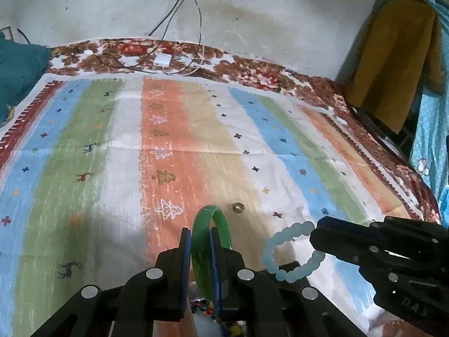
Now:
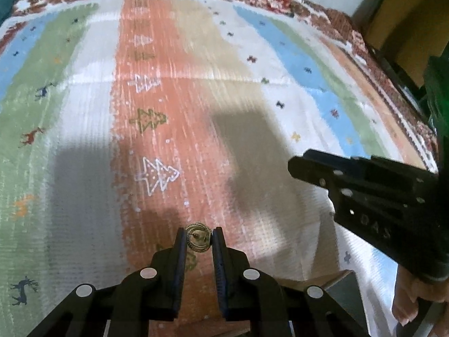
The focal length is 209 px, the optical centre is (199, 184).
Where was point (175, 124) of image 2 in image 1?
[181, 181]
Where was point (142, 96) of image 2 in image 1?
[160, 162]
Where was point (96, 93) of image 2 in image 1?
[129, 156]
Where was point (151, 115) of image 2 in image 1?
[166, 174]
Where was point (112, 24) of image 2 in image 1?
[136, 103]
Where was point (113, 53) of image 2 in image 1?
[139, 128]
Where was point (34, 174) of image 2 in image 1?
[86, 200]
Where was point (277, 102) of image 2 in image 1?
[253, 168]
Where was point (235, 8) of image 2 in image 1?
[230, 90]
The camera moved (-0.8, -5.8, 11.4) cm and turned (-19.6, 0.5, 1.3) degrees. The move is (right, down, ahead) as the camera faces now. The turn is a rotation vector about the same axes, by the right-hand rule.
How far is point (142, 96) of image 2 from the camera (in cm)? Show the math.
Match in image 1: (160, 162)
Lens distortion: too large to triangulate
Estimated depth: about 23.3 cm
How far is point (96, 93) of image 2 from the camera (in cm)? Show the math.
Match in image 1: (129, 156)
Lens distortion: too large to triangulate
Estimated depth: about 22.1 cm
